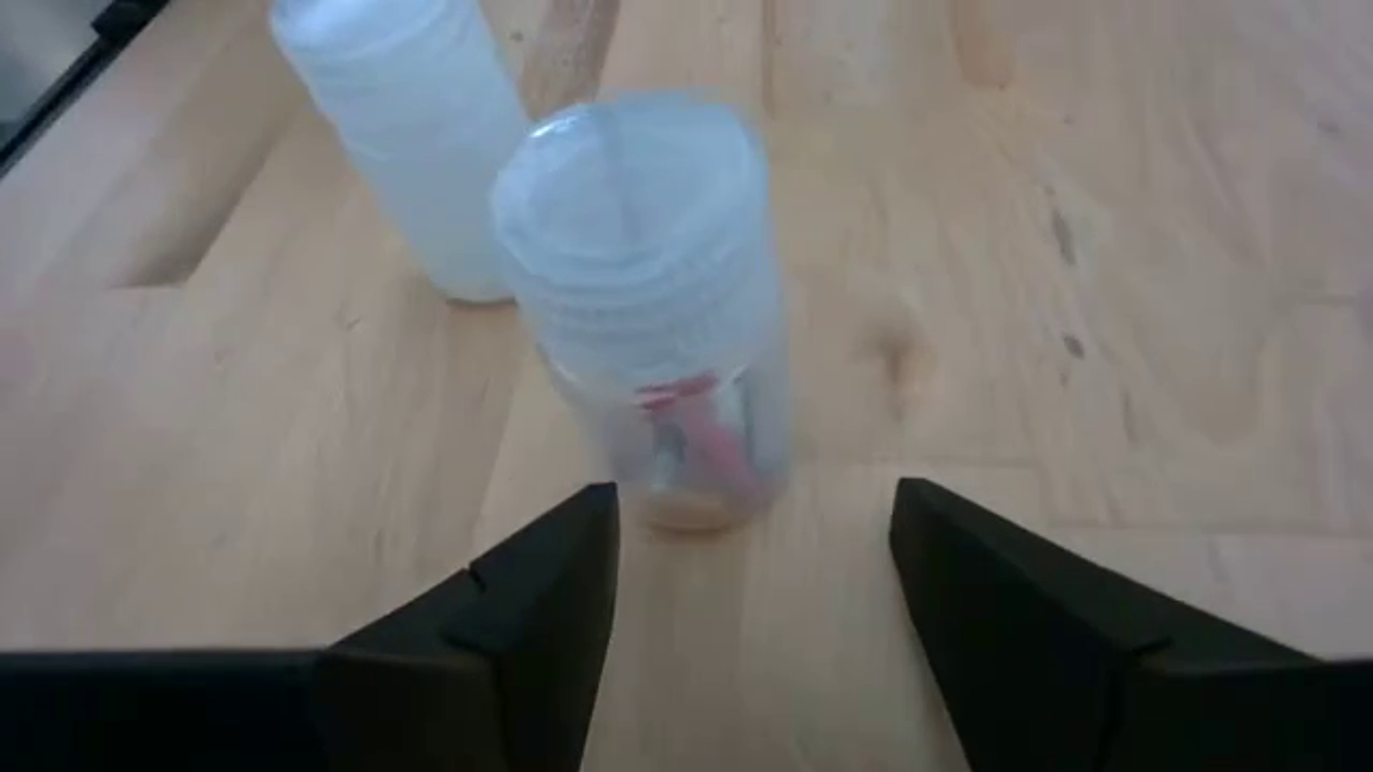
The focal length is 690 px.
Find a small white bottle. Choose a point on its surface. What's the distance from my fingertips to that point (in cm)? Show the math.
Where the fingertips would meet: at (758, 504), depth ≈ 10.9 cm
Small white bottle: at (397, 65), depth ≈ 10.8 cm
Ahead = object depth - fingertip depth = 10.8 - 10.9 = -0.1 cm
Right of the fingertips ≈ -5.7 cm
Down from the fingertips ≈ -6.9 cm
Distance = sqrt(ahead^2 + right^2 + down^2) = sqrt((-0.1)^2 + (-5.7)^2 + (-6.9)^2) = 9.0 cm
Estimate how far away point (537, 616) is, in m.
0.065
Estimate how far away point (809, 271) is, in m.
0.147
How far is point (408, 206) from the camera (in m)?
0.131
